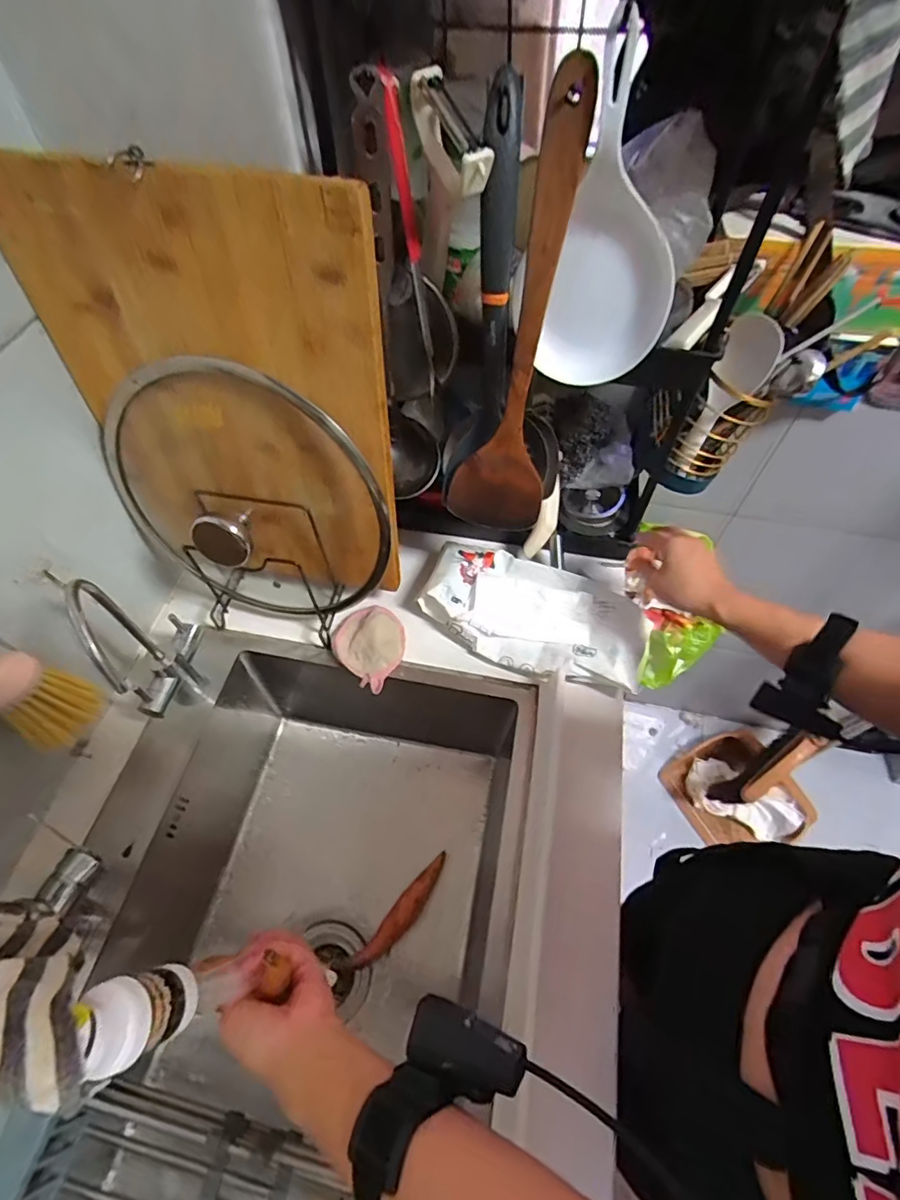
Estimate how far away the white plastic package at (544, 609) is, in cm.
66.5
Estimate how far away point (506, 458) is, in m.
0.469
